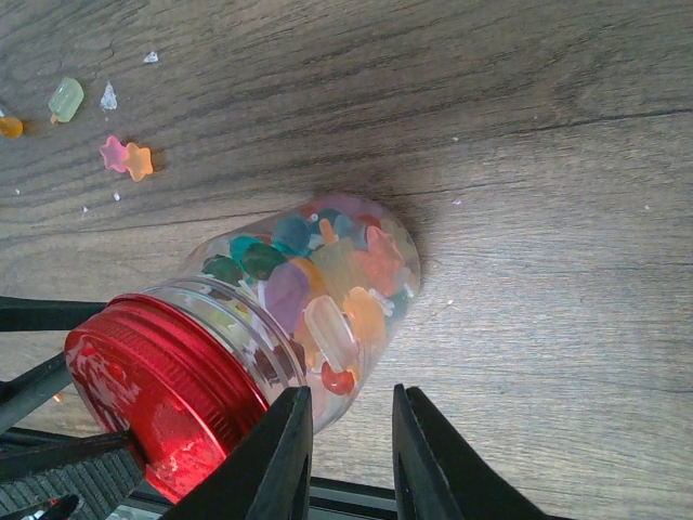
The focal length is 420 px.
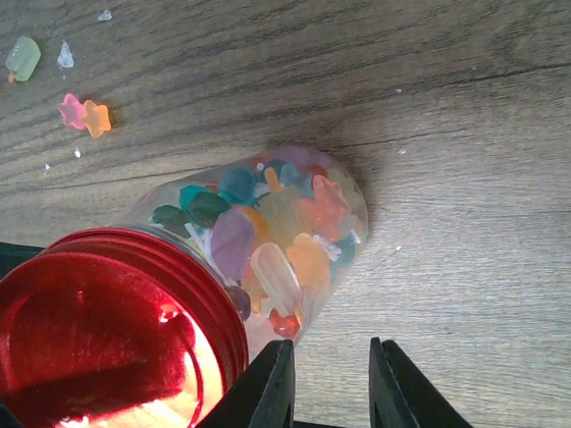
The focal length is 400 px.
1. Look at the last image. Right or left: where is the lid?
Left.
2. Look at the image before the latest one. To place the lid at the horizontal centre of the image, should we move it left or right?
Right.
